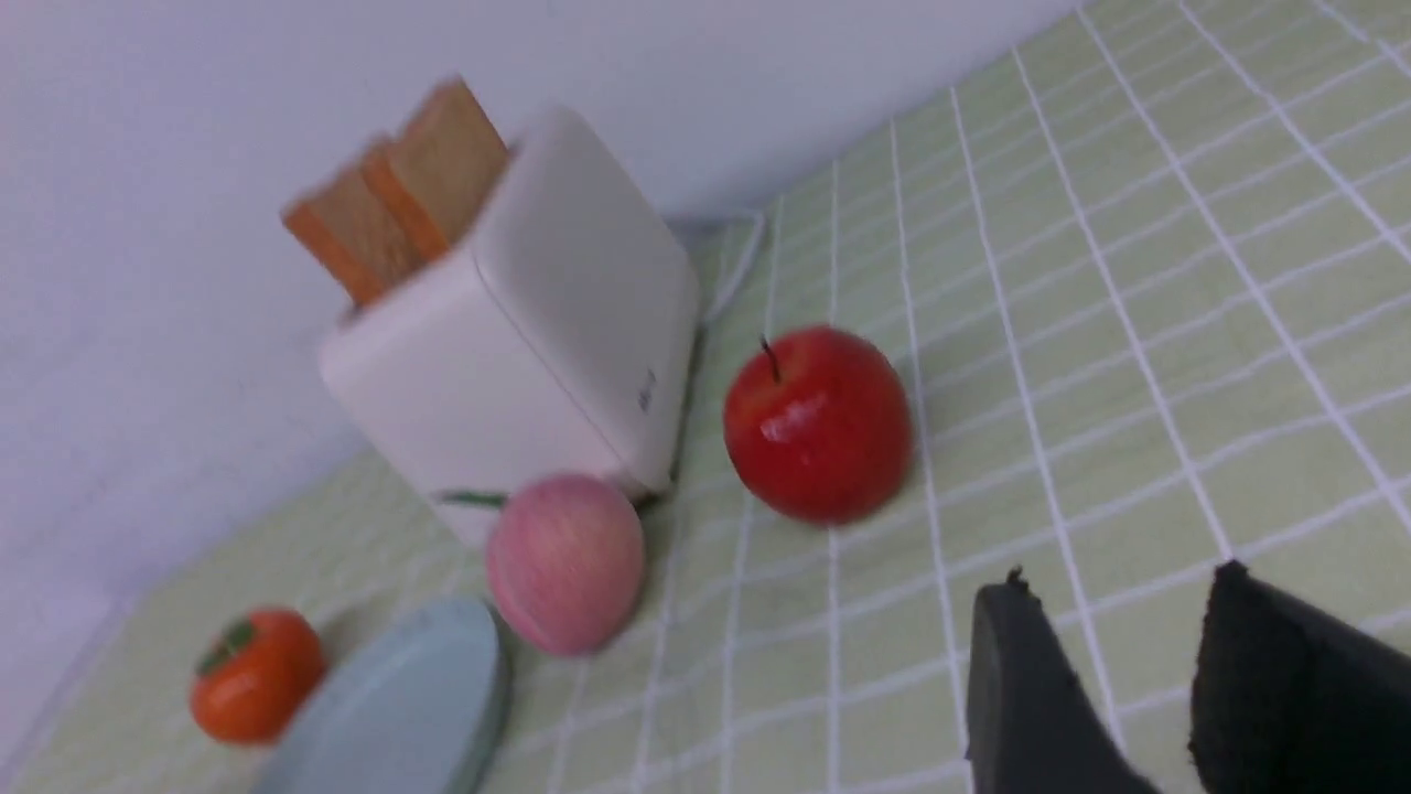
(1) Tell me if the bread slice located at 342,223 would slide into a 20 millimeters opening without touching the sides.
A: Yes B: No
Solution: B
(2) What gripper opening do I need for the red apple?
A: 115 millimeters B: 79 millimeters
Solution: B
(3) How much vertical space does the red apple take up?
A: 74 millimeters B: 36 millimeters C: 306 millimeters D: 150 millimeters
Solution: A
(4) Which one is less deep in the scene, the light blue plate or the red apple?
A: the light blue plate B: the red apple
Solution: B
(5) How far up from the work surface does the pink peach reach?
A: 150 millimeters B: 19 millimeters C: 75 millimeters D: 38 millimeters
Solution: C
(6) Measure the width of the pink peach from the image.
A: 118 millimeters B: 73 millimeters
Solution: B
